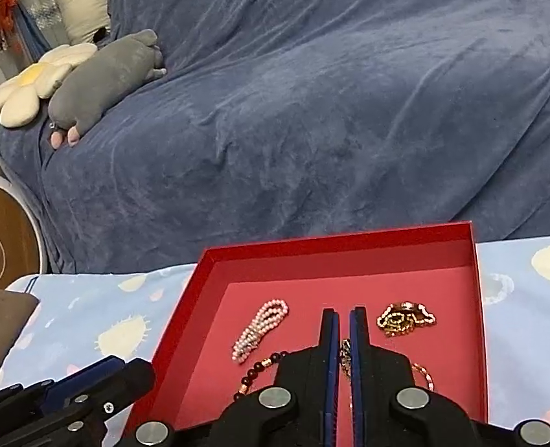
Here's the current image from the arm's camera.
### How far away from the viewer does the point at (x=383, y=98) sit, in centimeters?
Approximately 66.9cm.

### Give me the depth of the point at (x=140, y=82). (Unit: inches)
46.6in or so.

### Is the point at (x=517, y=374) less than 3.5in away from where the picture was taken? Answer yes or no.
no

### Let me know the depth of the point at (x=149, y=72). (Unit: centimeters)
Around 121.3cm.

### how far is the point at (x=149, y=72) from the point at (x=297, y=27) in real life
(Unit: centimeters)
About 53.2cm apart.

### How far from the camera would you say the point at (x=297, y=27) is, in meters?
It's roughly 0.979m from the lens.

